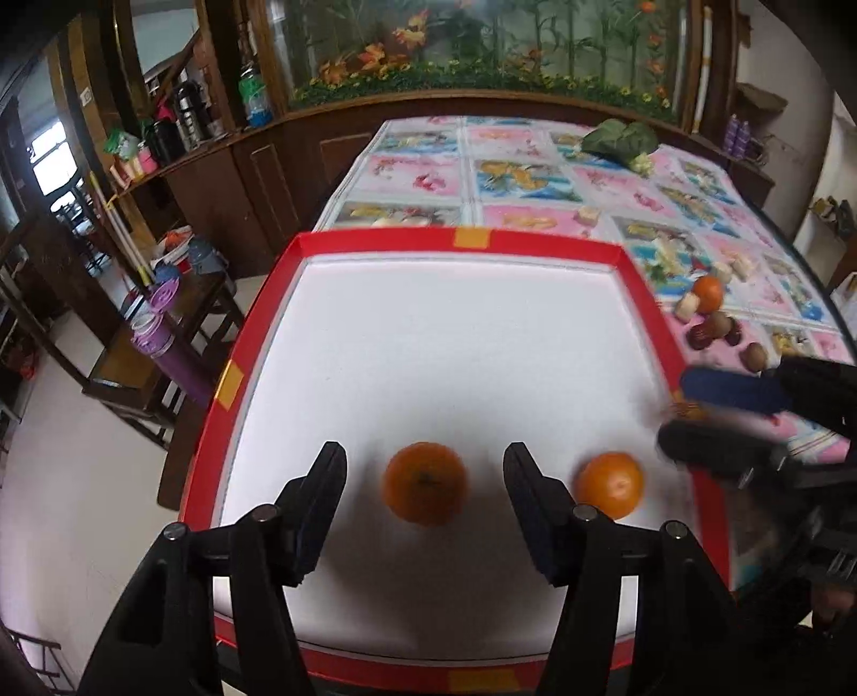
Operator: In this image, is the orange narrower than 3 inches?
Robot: yes
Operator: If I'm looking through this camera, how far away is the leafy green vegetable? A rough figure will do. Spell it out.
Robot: fifteen inches
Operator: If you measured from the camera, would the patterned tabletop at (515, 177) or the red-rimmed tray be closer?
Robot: the red-rimmed tray
